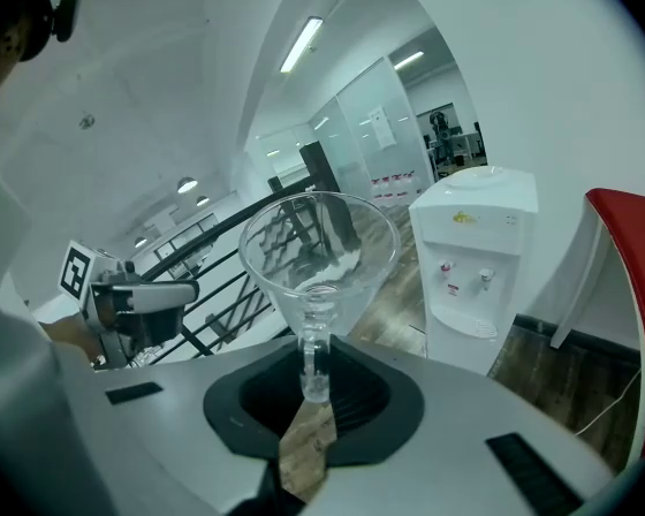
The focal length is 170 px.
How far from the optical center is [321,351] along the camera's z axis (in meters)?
0.089

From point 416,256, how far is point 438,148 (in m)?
3.525

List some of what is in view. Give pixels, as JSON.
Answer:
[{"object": "clear plastic cup", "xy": [317, 242]}, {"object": "white boxy water dispenser", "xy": [473, 271]}]

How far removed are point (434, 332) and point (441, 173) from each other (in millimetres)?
4113

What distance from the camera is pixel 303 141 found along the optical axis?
146.81 inches

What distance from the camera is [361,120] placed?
2.693m

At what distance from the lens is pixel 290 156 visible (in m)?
3.742

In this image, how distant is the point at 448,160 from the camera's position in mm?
3518

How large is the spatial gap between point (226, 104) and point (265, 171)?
1.714 m

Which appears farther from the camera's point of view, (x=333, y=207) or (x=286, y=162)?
(x=286, y=162)

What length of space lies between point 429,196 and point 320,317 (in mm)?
476

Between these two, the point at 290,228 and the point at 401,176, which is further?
the point at 401,176

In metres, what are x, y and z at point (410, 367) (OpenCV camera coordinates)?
(0.039, 0.049, 0.066)

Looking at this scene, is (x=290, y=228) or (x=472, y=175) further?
(x=472, y=175)

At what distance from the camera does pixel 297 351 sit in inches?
3.46

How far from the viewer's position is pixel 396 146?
8.360ft

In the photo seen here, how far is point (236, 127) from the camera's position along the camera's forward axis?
1947mm

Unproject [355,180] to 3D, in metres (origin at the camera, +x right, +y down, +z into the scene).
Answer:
(0.748, -1.749, 3.664)
